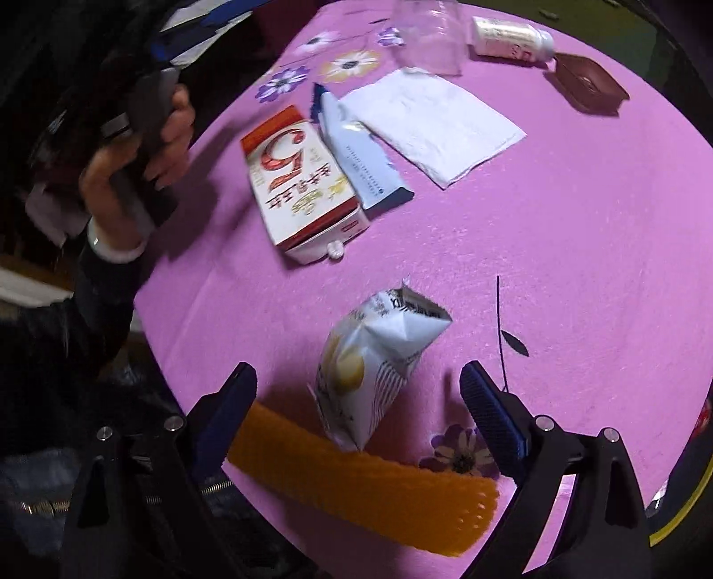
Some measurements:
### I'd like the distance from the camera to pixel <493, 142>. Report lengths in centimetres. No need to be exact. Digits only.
15

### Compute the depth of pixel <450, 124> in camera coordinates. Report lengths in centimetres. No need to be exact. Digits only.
16

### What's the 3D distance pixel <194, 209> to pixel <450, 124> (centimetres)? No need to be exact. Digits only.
24

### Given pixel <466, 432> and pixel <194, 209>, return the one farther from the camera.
pixel <194, 209>

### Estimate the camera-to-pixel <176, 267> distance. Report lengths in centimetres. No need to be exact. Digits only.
22

